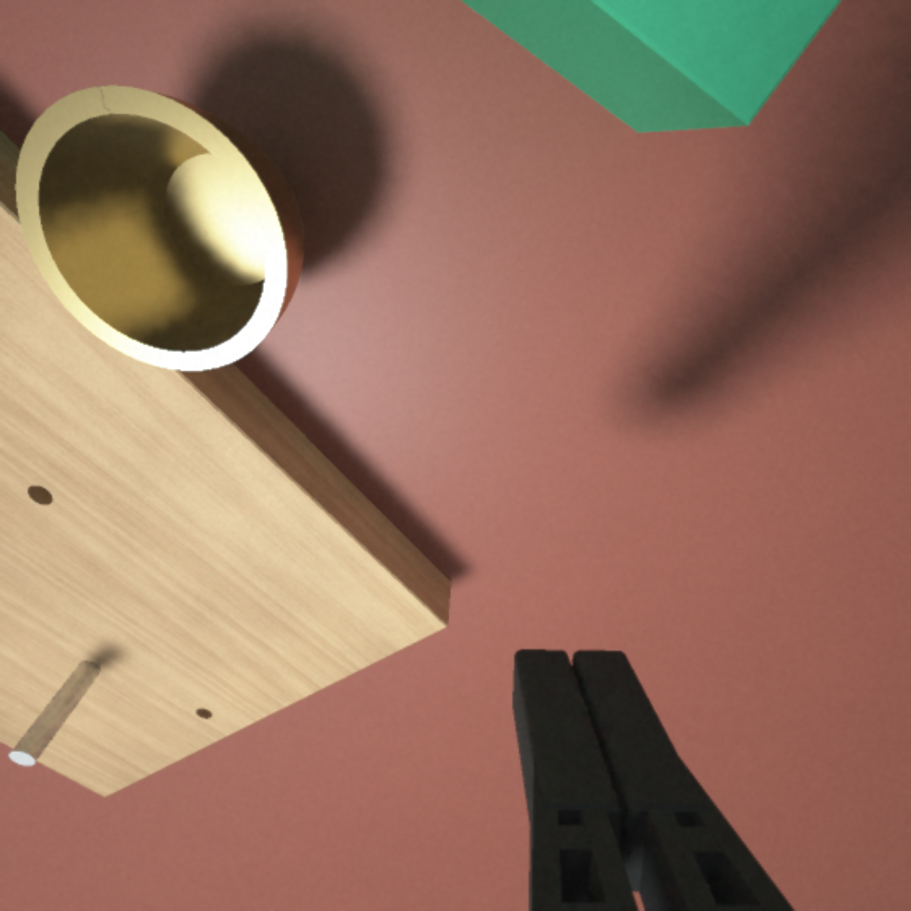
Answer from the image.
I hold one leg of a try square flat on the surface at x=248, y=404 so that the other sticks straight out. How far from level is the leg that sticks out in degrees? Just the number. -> 0
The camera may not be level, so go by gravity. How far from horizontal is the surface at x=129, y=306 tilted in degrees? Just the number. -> 84
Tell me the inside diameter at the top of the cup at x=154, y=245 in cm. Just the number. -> 4
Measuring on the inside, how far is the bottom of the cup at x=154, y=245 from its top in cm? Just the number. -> 3
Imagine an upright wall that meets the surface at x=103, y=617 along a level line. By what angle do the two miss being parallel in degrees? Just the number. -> 90
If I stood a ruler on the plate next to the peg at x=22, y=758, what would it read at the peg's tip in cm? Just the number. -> 3
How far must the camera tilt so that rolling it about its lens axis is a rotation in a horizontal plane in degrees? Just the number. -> 31
